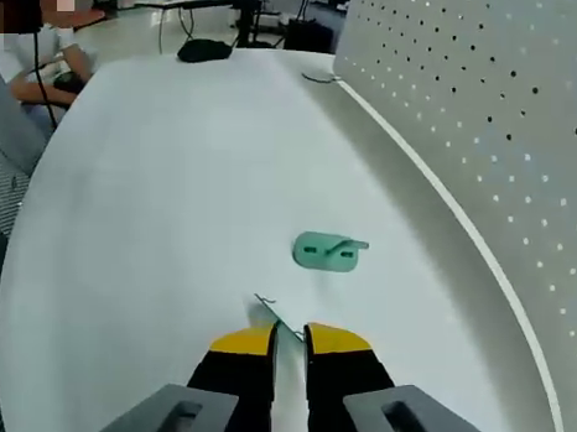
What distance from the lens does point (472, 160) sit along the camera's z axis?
8.03 inches

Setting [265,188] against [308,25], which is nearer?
[265,188]

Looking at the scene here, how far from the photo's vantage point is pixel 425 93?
240mm

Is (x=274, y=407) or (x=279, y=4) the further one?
(x=279, y=4)

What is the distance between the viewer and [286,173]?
22.7cm

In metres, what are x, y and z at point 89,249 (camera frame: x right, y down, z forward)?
(-0.140, 0.026, 0.145)

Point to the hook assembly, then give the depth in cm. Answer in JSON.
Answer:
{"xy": [268, 310], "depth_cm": 14.9}

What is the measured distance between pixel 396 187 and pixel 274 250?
0.472ft

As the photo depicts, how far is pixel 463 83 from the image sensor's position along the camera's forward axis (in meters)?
0.189

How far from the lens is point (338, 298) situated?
0.527 feet

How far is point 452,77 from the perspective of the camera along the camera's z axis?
0.653 ft

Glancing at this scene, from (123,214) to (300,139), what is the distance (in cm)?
18.5

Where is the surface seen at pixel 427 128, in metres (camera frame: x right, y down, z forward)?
(0.155, -0.096, 0.250)

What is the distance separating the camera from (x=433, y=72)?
21.8cm

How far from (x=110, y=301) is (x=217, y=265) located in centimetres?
7.5

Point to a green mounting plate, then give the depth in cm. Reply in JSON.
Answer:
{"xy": [327, 251], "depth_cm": 17.4}

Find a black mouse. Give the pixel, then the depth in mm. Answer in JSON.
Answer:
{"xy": [202, 50], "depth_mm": 371}

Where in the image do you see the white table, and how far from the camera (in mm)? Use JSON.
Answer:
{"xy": [162, 207], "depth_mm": 181}

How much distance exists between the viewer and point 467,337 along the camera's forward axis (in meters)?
0.150

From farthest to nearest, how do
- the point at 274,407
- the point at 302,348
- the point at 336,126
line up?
the point at 336,126
the point at 302,348
the point at 274,407

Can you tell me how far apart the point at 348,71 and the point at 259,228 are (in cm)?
31.8
